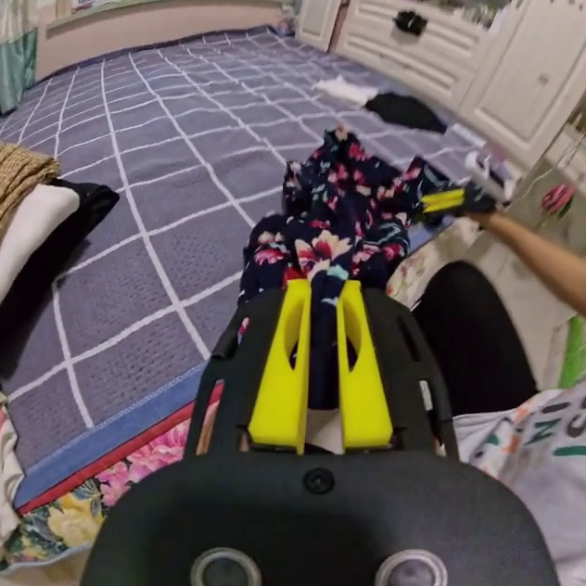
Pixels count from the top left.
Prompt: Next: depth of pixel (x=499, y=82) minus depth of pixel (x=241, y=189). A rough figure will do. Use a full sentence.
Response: The distance from the camera to pixel (x=499, y=82) exceeds that to pixel (x=241, y=189) by 196 mm.

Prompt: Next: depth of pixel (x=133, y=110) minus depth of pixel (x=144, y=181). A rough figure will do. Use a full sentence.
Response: The distance from the camera to pixel (x=133, y=110) exceeds that to pixel (x=144, y=181) by 157 mm.

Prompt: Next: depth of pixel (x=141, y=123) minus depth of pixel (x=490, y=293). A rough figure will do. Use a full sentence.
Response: The distance from the camera to pixel (x=141, y=123) exceeds that to pixel (x=490, y=293) by 208 mm.

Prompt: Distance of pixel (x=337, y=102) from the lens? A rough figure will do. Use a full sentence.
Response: Pixel (x=337, y=102) sits 848 mm from the camera.

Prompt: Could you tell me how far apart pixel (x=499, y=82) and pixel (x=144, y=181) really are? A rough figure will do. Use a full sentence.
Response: The straight-line distance between pixel (x=499, y=82) and pixel (x=144, y=181) is 1436 mm.

